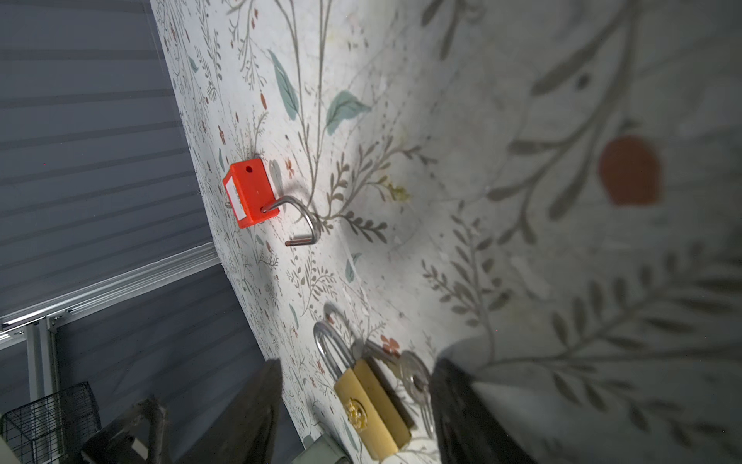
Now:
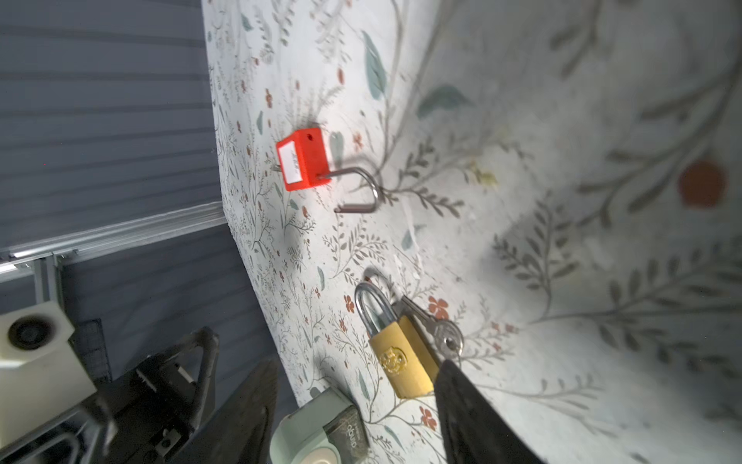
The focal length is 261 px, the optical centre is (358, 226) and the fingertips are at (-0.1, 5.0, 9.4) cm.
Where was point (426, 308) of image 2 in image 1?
[381, 348]
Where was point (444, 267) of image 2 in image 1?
[386, 301]
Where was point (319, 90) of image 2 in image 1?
[252, 119]
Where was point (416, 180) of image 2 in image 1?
[342, 204]
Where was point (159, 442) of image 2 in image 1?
out of view
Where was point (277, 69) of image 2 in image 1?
[221, 105]
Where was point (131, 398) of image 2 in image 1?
out of view
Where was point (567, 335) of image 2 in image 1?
[520, 386]
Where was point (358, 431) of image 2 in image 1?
out of view
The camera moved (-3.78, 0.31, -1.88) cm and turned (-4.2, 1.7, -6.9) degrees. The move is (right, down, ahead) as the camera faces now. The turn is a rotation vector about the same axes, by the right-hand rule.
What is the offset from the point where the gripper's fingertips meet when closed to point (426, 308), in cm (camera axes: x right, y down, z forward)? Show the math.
Match in image 1: (381, 348)
Lens distortion: small
Without the rotation = (381, 348) rotated by (4.2, -1.7, 6.9) degrees = (359, 327)
Parallax in x = 359 − 426 = -67 px
Pixels from centre = 359 − 358 = 1 px
Depth = (focal length × move right − pixels from centre × move ahead) ÷ parallax = (261 × (-3.78) − 1 × (-1.88)) ÷ (-67) = (-986.58 − (-1.88)) ÷ (-67) = -984.7 ÷ (-67) = 14.7 cm
Right of the camera ≈ 3.8 cm
Down from the camera ≈ 4.4 cm
From the fingertips = (right, down, depth) − fingertips = (3.8, 4.4, 14.7) − (-0.1, 5.0, 9.4) = (3.9, -0.6, 5.3) cm
Between the fingers? no
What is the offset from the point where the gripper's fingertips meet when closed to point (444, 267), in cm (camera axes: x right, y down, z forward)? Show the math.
Match in image 1: (386, 301)
Lens distortion: small
Without the rotation = (386, 301) rotated by (4.2, -1.7, 6.9) degrees = (370, 283)
Parallax in x = 370 − 444 = -74 px
Pixels from centre = 370 − 358 = 12 px
Depth = (focal length × move right − pixels from centre × move ahead) ÷ parallax = (261 × (-3.78) − 12 × (-1.88)) ÷ (-74) = (-986.58 − (-22.56)) ÷ (-74) = -964.02 ÷ (-74) = 13.0 cm
Right of the camera = (x − centre x) × depth ÷ focal length = (444 − 358) × 13.0 ÷ 261 = 4.3 cm
Down from the camera = (y − centre y) × depth ÷ focal length = (267 − 226) × 13.0 ÷ 261 = 2.0 cm
From the fingertips = (right, down, depth) − fingertips = (4.3, 2.0, 13.0) − (-0.1, 5.0, 9.4) = (4.4, -3.0, 3.6) cm
Between the fingers? no
